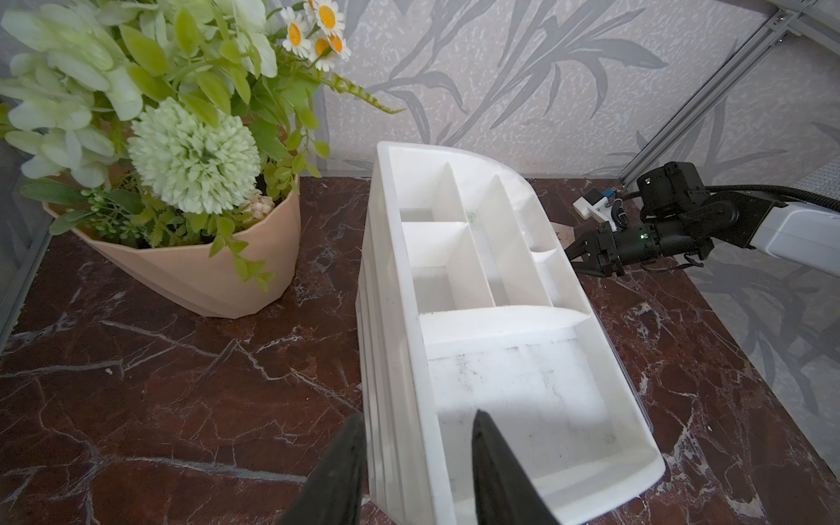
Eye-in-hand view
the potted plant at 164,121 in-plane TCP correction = left by 5.4 in / up by 3.1 in
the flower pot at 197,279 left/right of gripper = left
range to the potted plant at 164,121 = 6.2 in
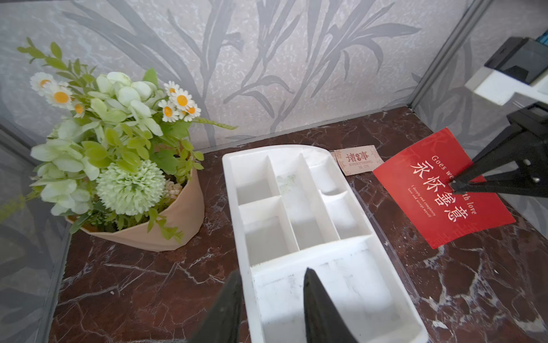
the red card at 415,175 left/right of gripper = right
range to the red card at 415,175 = 10.1 in
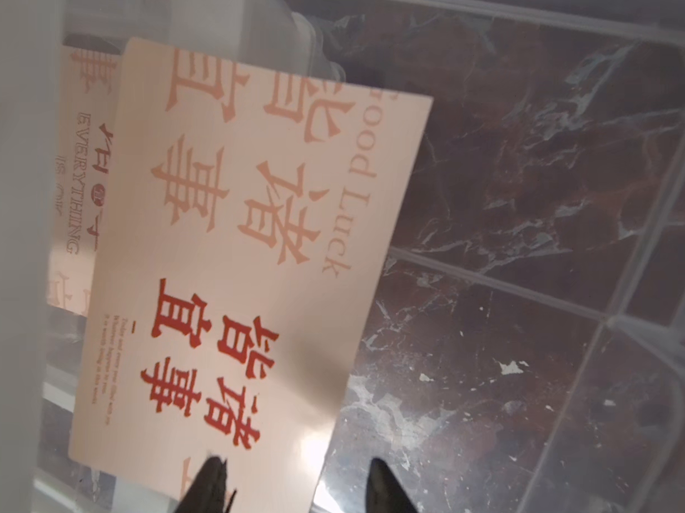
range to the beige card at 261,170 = 4.3 in
